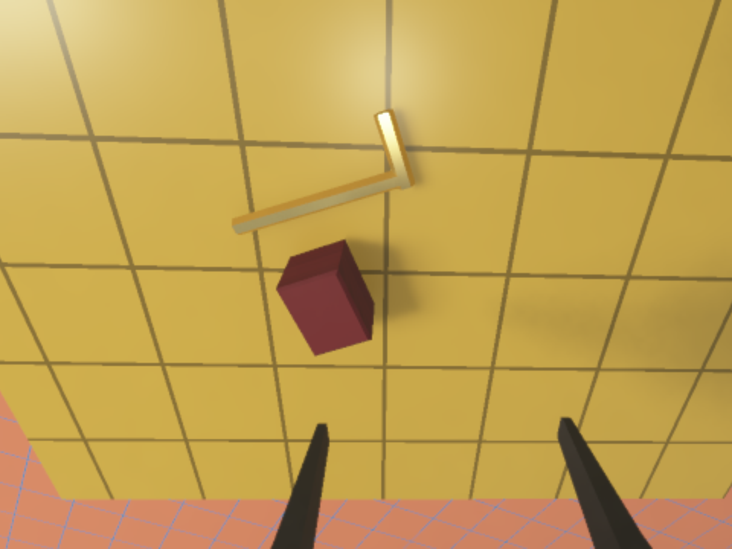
the spot at <659, 485> z distance from camera (cm):
27.5
the block at <328, 298> depth (cm):
18.1
Euclidean distance the hex key at <343, 192> to the spot at <311, 98> (cm):
3.7
depth to the hex key at <343, 192> (cm):
18.3
the spot at <14, 54> camera depth (cm):
17.3
the spot at <130, 189> depth (from camera) (cm):
19.6
